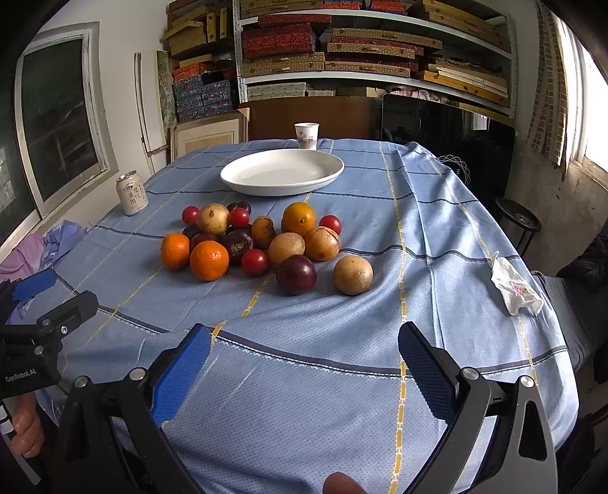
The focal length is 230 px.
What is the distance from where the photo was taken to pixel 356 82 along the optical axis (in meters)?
1.19

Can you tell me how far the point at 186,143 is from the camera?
4.619 ft

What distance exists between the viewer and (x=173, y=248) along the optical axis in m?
0.26

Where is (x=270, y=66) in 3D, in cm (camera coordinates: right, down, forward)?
(-22.5, -122.1, 110.1)

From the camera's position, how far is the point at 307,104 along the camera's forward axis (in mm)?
1247

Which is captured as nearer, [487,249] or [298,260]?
[298,260]

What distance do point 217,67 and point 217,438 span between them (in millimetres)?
2175

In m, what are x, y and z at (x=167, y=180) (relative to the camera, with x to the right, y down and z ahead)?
(-0.388, -0.222, 0.550)

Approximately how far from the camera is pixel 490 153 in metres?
1.06

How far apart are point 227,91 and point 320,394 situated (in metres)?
1.82

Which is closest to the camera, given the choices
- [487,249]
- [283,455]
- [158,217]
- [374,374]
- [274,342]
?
[283,455]

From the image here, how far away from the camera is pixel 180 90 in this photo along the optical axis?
1278 millimetres

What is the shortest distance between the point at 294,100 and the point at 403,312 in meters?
1.49

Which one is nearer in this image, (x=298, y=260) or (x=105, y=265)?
(x=298, y=260)

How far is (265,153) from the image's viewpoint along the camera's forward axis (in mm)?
548

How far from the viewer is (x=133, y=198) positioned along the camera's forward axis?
1.312 feet

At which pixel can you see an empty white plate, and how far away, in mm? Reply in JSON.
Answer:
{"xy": [282, 172], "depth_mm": 506}

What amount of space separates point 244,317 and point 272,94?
1579mm

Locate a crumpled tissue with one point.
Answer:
[513,287]
